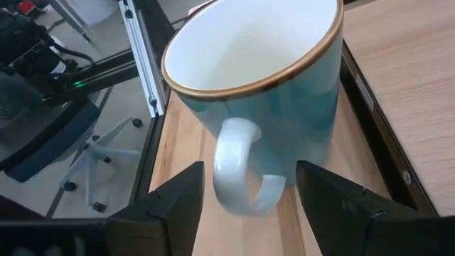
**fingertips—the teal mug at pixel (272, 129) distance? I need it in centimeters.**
Distance is 2.2cm.

